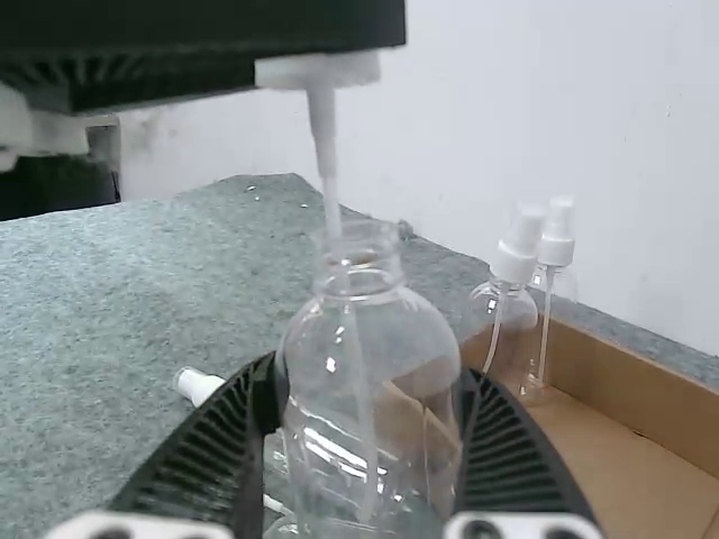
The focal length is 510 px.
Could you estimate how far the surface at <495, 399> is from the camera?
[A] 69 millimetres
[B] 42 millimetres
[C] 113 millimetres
C
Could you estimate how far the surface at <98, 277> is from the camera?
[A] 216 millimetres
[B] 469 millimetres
B
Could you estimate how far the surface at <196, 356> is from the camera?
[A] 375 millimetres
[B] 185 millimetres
A
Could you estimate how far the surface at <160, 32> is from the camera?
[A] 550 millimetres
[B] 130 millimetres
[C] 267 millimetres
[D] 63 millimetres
D
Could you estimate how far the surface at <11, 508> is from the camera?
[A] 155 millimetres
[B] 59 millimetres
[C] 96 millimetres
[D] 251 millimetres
D
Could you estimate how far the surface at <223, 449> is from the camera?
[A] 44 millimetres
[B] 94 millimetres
B
